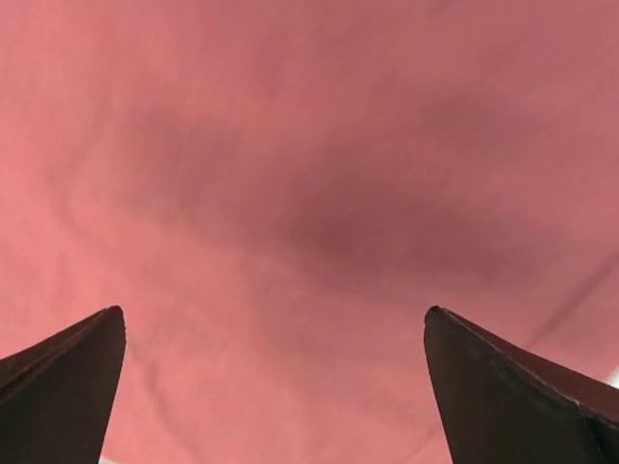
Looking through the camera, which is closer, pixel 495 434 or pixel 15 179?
pixel 495 434

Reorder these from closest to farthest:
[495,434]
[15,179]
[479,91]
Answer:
[495,434] < [479,91] < [15,179]

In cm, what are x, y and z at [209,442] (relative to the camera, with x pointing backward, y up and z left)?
(-24.3, -10.2, 4.8)

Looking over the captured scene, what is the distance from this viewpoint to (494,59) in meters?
0.143

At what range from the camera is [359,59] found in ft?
0.490

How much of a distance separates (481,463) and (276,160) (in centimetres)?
10.5

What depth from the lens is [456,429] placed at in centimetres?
12.3

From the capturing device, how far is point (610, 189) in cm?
15.3

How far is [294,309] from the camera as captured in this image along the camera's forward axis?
0.195m

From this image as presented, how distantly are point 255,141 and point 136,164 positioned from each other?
45mm

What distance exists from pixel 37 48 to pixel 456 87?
13.2 cm

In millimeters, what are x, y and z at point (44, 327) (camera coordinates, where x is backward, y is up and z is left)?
(-229, -44, 122)

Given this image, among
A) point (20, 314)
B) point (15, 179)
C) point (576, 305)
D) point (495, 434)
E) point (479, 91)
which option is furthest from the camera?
point (20, 314)

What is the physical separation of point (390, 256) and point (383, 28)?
0.235 feet

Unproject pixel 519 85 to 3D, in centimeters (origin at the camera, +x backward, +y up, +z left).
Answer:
(-14.5, 4.0, -5.6)

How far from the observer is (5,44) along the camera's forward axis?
0.549 ft

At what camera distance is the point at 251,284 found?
0.194m

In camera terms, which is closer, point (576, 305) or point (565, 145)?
point (565, 145)

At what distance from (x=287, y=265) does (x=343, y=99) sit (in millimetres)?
63

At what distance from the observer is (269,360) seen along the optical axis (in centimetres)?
21.0

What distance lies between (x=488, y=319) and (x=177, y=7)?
5.58 inches

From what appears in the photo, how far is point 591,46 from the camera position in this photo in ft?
0.451

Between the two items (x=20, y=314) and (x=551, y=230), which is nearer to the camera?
(x=551, y=230)
